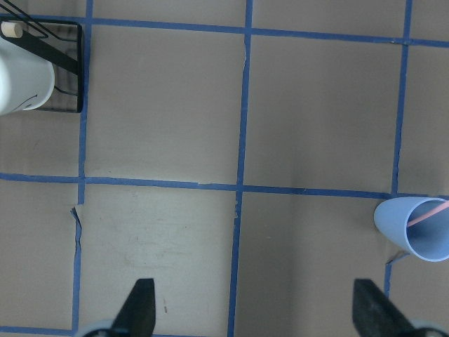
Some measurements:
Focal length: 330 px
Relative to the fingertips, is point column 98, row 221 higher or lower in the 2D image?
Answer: higher
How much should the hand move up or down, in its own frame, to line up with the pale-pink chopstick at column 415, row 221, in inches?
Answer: 2.1 down
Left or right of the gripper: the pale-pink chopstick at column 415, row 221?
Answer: right
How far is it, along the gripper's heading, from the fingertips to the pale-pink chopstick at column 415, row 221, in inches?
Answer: 12.4
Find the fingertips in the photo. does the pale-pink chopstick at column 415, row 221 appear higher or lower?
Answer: higher
